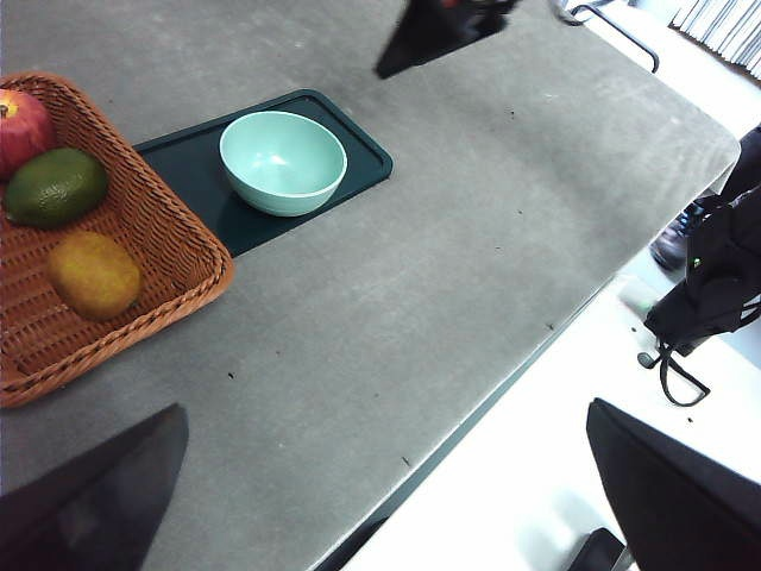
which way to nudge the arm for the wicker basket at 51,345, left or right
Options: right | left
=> left
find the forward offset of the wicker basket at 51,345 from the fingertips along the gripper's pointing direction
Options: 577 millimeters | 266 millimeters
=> 266 millimeters
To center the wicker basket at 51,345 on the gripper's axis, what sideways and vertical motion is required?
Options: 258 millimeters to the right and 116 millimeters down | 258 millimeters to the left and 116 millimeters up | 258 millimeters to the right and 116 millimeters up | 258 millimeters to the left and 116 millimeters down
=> 258 millimeters to the left and 116 millimeters down
